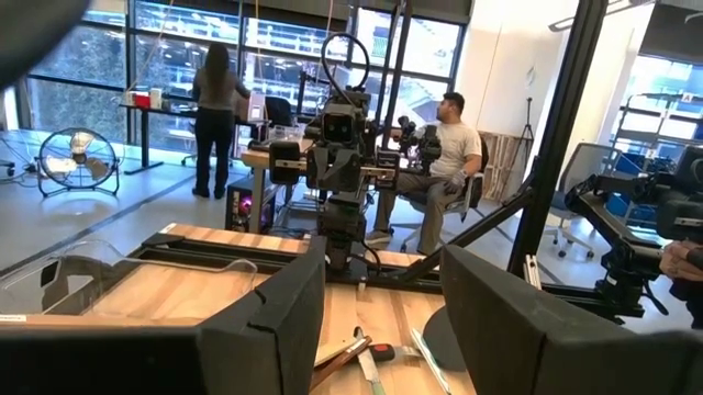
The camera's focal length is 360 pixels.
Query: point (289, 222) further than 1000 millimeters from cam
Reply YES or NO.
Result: YES.
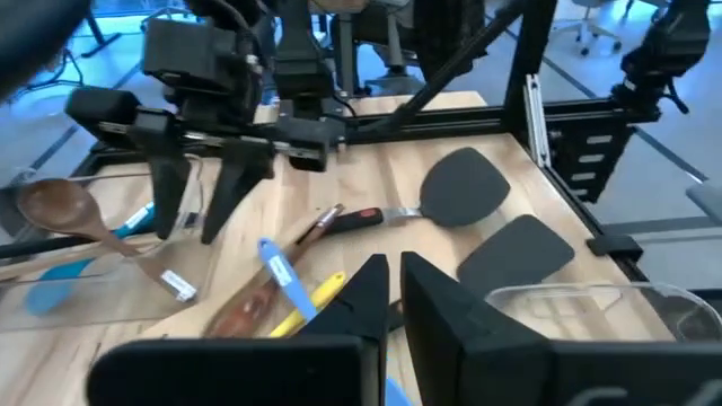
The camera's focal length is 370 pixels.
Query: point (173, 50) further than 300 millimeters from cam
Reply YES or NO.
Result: NO.
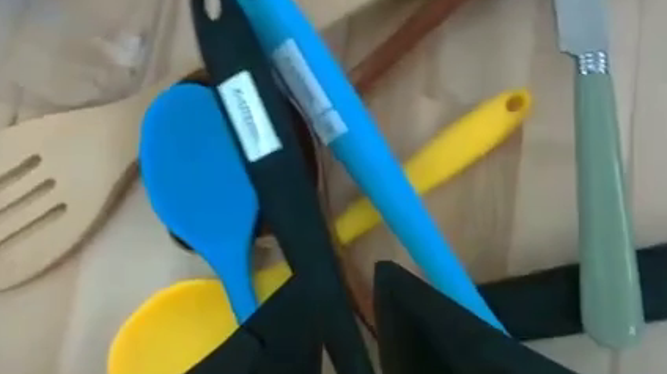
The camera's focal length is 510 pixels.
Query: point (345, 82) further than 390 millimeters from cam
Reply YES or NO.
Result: NO.
